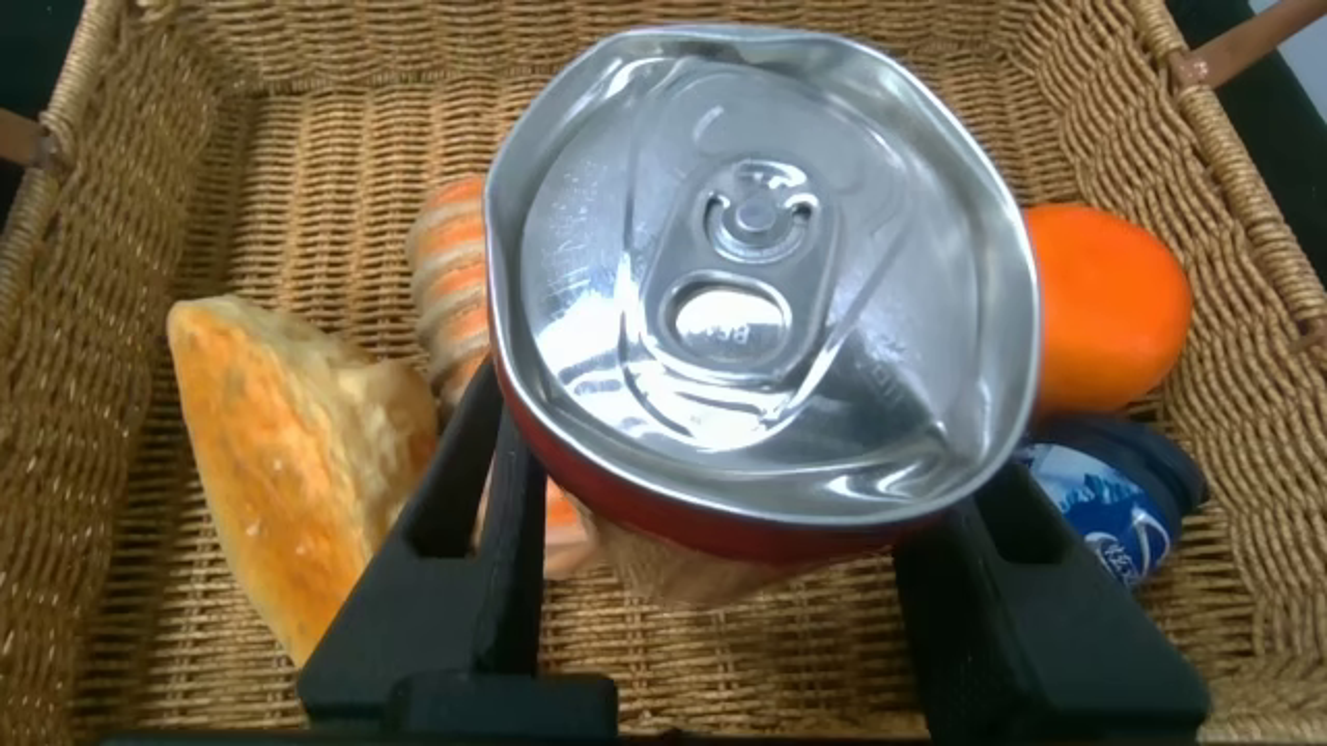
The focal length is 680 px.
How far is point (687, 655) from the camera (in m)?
0.220
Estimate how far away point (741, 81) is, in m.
0.101
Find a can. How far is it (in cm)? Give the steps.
Position in the image: (768, 307)
Opposite edges: (500, 373), (1014, 204)
Size in pixels = √((1014 - 500)² + (373 - 204)²) = 541 px
Physical size ≈ 7.4 cm
Depth = focal length × physical size / size in pixels = 680 × 7.4 / 541 = 9.3 cm
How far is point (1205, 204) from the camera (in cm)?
23.2
